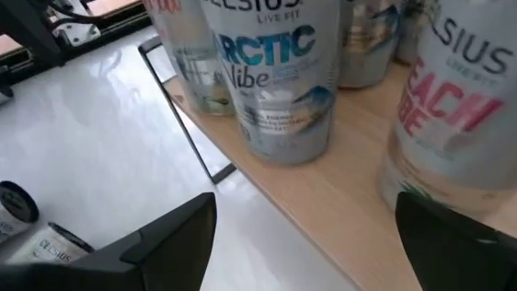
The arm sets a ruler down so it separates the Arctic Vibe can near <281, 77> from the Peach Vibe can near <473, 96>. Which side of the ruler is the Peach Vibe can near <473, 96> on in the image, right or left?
right
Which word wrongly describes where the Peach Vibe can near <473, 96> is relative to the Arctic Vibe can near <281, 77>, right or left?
left
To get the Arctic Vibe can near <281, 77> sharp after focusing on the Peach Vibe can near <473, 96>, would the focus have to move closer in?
no
